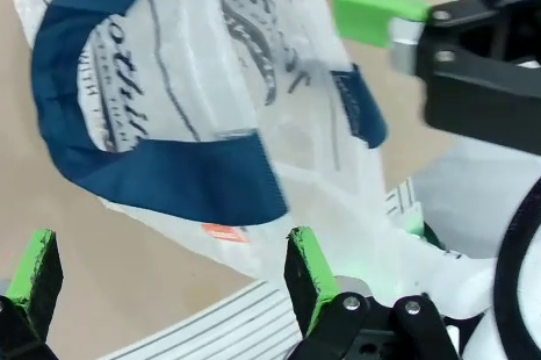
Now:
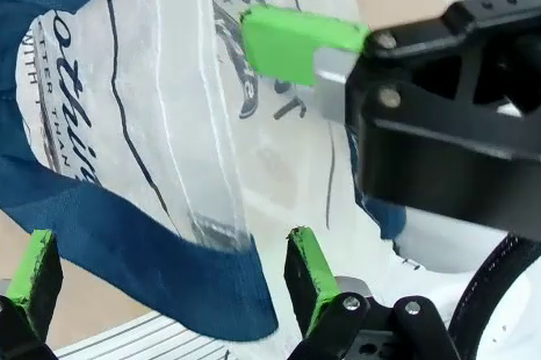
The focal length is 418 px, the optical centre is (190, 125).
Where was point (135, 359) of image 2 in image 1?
[195, 359]
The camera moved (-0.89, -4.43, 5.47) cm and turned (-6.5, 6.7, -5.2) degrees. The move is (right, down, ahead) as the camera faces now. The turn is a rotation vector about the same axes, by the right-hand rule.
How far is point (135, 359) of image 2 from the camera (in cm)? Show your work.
Match in image 1: (195, 359)
Lens distortion: too large to triangulate
Depth ≈ 45.7 cm
